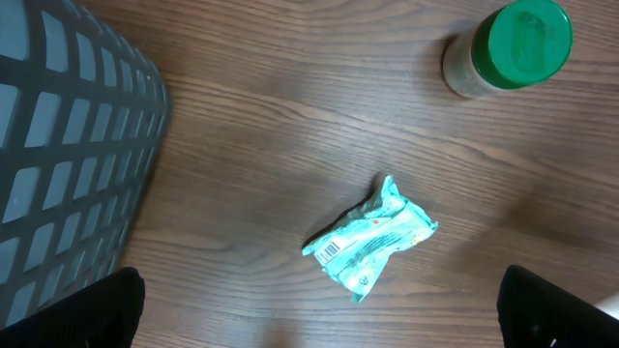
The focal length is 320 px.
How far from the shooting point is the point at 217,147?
1.078ft

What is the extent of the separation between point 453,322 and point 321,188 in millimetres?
217

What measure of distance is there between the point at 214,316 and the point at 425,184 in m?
0.276

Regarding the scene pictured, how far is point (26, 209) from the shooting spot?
5.87 inches

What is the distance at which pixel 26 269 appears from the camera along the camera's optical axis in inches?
6.49

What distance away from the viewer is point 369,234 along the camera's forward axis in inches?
12.46

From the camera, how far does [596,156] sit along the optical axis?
0.334 metres

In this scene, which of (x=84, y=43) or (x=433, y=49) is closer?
(x=84, y=43)

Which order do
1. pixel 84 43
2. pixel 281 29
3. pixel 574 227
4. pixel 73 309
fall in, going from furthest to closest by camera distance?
1. pixel 574 227
2. pixel 281 29
3. pixel 84 43
4. pixel 73 309

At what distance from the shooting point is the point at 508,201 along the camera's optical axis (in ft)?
1.112

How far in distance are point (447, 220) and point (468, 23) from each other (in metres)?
0.206

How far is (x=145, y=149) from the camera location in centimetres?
26.6

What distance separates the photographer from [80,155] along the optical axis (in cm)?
17.5

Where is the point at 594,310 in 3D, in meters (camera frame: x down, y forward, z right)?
(0.028, 0.065, 0.059)

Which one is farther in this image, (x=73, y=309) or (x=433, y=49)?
(x=433, y=49)

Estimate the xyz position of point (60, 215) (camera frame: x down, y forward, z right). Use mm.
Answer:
(23, 176, -141)

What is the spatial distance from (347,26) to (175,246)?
0.964ft
